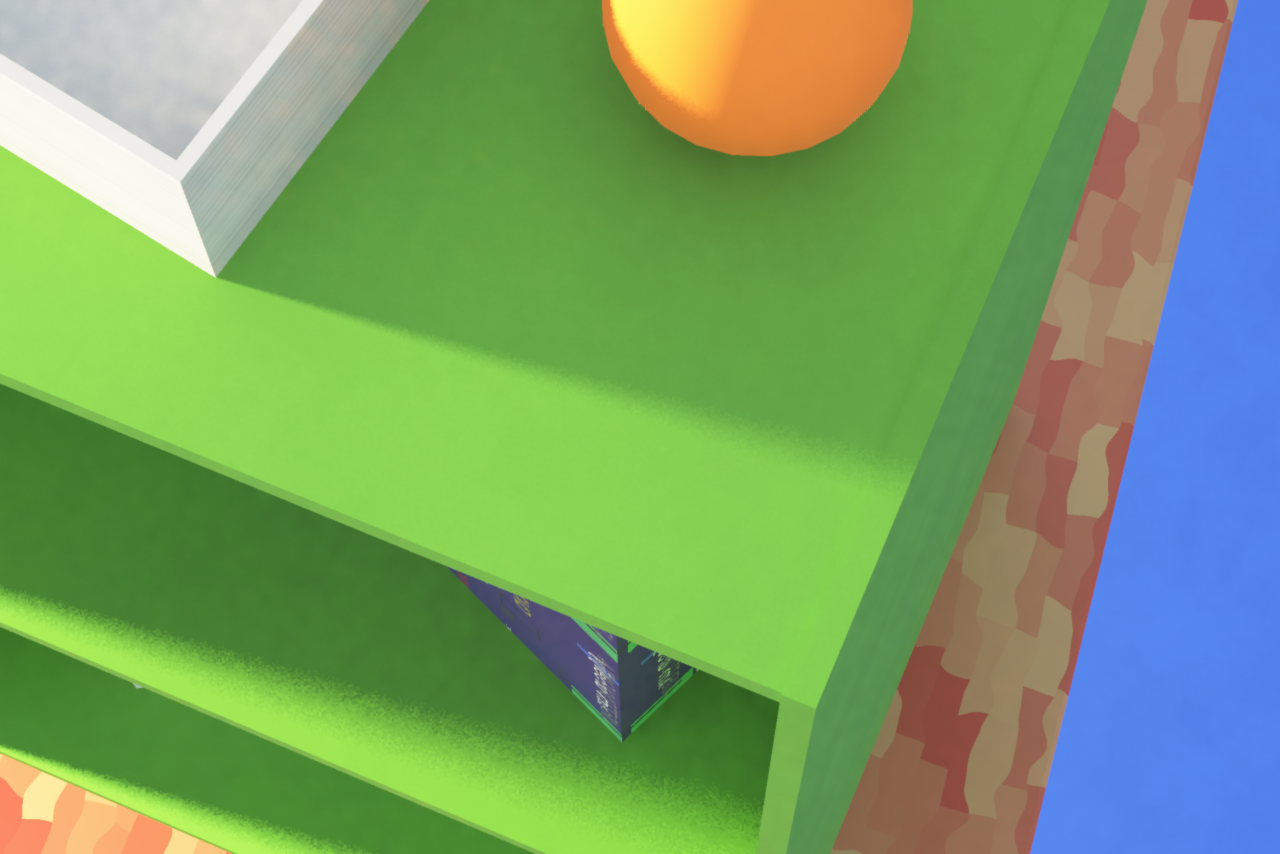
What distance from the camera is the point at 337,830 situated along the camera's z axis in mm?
1039

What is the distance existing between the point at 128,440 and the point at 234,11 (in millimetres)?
272

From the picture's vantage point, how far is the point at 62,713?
1.056 m

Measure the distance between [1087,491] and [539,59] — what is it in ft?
1.870

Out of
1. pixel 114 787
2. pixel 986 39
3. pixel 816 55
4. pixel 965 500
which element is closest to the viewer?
pixel 816 55

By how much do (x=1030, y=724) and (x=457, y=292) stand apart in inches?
22.08

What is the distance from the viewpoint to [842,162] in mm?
561

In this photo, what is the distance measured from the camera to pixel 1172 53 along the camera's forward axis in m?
1.164

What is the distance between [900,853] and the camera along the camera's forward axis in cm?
104.1

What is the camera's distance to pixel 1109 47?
666 mm

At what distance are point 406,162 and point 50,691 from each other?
0.553 meters

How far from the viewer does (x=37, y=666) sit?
1063 mm

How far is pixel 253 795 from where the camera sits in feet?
3.425

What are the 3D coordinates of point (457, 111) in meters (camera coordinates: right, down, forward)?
(-0.038, -0.066, 0.566)

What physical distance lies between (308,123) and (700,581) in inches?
4.88

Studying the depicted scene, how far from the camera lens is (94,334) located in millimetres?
549

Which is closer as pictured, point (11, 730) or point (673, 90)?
point (673, 90)

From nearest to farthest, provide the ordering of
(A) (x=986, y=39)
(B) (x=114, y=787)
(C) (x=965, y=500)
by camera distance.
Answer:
(A) (x=986, y=39), (C) (x=965, y=500), (B) (x=114, y=787)

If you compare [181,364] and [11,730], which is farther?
[11,730]

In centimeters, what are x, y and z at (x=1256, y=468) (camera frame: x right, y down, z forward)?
(42.7, 2.9, 187.5)

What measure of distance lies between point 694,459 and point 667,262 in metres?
0.043

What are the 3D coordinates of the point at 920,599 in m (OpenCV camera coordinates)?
(0.094, 0.058, 0.909)
